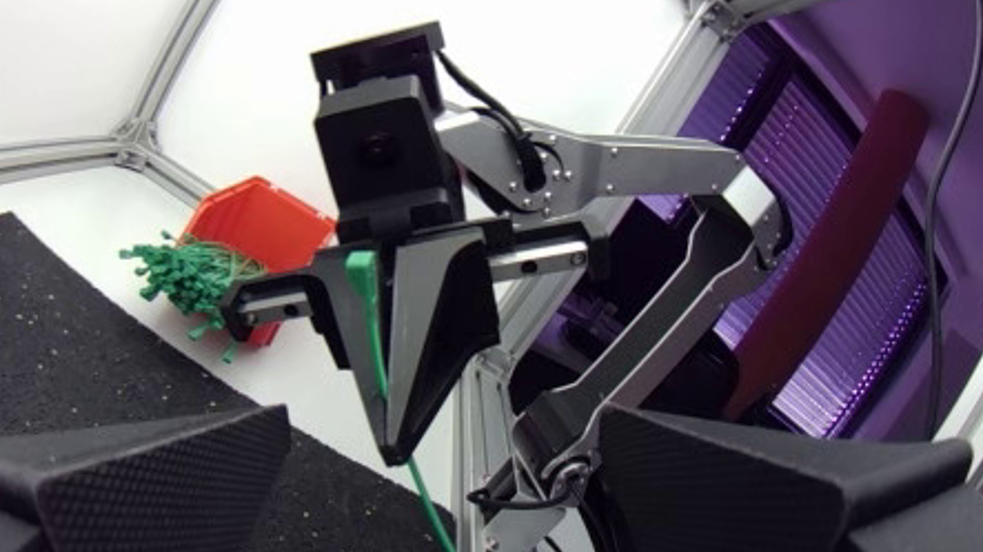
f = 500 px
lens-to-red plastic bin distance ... 670mm
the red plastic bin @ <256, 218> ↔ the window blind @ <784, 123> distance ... 2726mm
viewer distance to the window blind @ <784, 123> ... 2187mm
